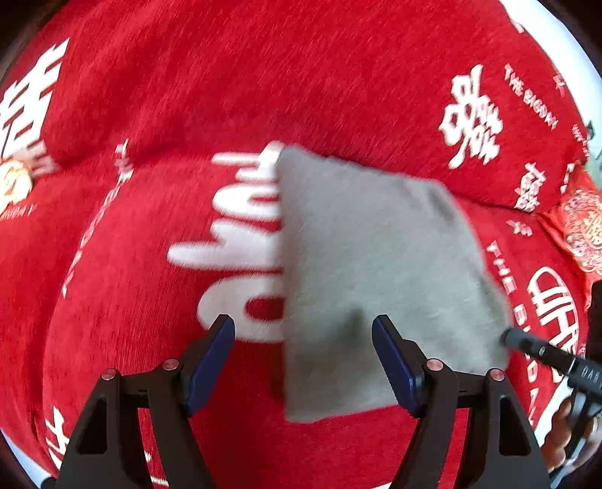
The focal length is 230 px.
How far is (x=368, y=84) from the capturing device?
234 millimetres

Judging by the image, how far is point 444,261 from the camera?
0.590 feet

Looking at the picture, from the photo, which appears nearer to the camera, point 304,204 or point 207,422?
point 207,422

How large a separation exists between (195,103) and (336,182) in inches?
8.11

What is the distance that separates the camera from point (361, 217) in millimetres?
197

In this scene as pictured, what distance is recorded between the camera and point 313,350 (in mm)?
134

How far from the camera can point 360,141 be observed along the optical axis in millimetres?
292

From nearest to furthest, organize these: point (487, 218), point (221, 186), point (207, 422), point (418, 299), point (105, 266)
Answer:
point (207, 422)
point (418, 299)
point (105, 266)
point (221, 186)
point (487, 218)

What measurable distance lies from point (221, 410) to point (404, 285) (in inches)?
6.34

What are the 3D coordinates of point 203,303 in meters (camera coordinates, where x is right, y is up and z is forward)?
(-0.081, -0.038, 0.175)

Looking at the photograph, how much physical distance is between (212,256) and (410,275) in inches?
6.79

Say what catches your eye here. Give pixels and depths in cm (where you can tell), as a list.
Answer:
- red blanket (263, 75): 21.4 cm
- folded grey garment (380, 271): 16.6 cm
- red packet (583, 230)

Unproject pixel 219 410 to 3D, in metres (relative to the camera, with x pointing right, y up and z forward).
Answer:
(-0.057, -0.106, 0.127)

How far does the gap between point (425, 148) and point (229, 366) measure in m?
0.383

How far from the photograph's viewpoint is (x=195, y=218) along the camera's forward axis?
23.0 cm

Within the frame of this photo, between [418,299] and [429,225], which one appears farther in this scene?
[429,225]

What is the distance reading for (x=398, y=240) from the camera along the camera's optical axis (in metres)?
0.186

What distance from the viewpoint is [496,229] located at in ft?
1.183
